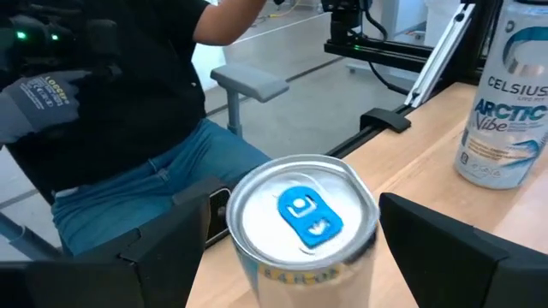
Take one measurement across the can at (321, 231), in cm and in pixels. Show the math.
Physical size ≈ 4.7 cm
Opposite edges: (230, 231), (376, 231)
Size in the image = 376 - 230 = 146 px
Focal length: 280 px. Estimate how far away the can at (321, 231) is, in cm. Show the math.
Distance = focal length × physical size / size in the image = 280 × 4.7 / 146 = 9.0 cm
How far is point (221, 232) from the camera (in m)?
0.245
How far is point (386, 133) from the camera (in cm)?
34.9
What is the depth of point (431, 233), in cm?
7.7
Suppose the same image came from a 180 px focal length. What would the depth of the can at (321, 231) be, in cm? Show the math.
Distance = focal length × physical size / size in the image = 180 × 4.7 / 146 = 5.8 cm
